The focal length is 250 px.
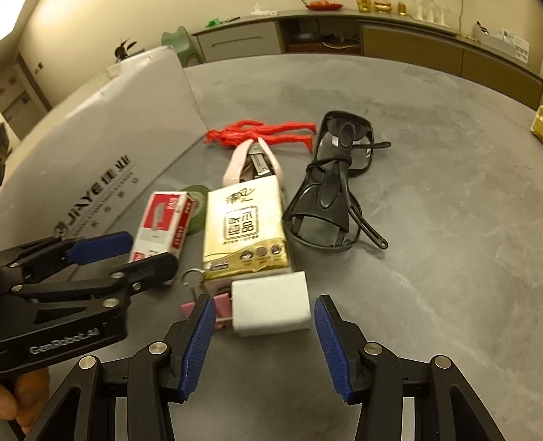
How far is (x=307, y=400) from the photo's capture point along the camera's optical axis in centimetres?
10.4

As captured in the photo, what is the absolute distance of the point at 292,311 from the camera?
0.360 feet

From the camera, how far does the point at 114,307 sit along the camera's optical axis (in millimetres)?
88

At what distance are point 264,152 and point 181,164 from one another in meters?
0.105

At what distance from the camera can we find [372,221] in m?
0.157

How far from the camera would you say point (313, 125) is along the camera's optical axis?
0.221m

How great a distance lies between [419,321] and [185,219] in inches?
6.66

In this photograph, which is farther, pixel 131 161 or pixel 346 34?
pixel 346 34

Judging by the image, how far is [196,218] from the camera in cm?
18.7

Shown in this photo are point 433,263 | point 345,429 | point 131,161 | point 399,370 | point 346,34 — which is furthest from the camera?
point 346,34

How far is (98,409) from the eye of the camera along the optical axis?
0.040m

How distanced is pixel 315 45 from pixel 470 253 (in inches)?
56.60

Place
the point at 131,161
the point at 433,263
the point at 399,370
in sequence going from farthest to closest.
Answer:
the point at 131,161, the point at 433,263, the point at 399,370

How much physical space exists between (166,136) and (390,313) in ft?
0.778

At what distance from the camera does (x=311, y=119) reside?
0.783 feet

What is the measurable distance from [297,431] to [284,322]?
0.064m

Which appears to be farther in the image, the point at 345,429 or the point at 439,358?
the point at 345,429

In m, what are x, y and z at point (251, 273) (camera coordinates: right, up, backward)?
(-0.010, -0.027, -0.123)

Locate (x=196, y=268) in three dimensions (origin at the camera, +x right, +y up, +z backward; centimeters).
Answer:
(-5.3, -3.3, -16.6)

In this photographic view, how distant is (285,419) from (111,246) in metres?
0.162

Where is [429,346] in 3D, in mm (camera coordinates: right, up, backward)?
(89, -68, -103)

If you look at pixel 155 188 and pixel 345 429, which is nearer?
pixel 345 429

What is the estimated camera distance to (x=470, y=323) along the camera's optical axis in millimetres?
102
